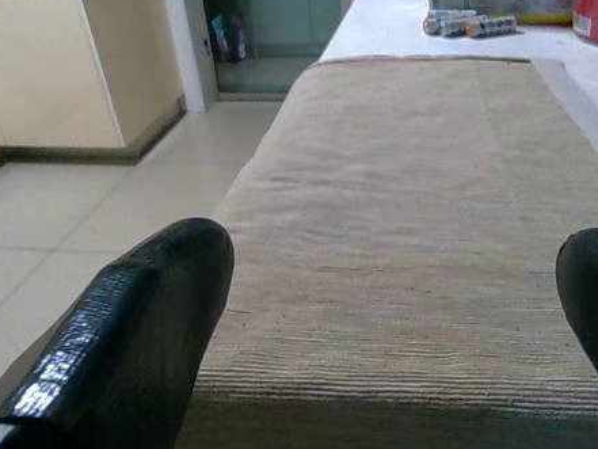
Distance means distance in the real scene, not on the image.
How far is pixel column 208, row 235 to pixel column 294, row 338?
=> Somewhere around 85mm.
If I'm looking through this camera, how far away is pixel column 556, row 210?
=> 222mm from the camera.
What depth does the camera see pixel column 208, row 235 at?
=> 99mm or so.
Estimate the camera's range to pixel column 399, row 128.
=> Roughly 306mm from the viewpoint.
